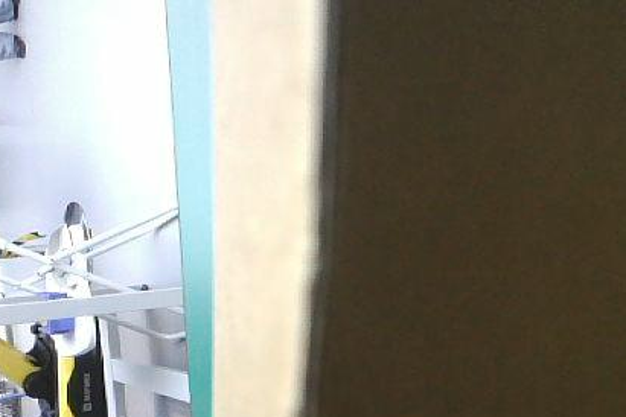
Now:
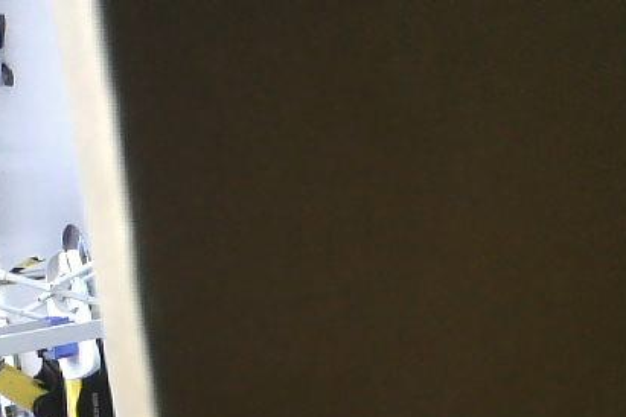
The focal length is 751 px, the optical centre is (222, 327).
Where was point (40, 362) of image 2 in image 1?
[33, 339]
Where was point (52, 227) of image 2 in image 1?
[55, 204]
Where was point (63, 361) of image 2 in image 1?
[58, 337]
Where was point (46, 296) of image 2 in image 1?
[46, 270]
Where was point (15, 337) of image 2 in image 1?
[13, 307]
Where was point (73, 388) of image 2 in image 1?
[66, 366]
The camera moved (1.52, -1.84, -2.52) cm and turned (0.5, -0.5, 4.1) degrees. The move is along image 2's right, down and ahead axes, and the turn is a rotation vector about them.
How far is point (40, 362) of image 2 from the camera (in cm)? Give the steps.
In image 1: (33, 339)
Lens distortion: small
Without the rotation = (33, 339) rotated by (-0.5, 0.5, -4.1) degrees = (41, 359)
Shift in y = 359 - 362 = -3 px, too small to triangulate
Estimated depth ~ 327.5 cm
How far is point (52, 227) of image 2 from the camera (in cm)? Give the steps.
In image 1: (55, 204)
Lens distortion: small
Without the rotation = (55, 204) rotated by (-0.5, 0.5, -4.1) degrees = (54, 223)
Shift in y = 223 - 227 = -4 px, too small to triangulate
Estimated depth ~ 355.0 cm
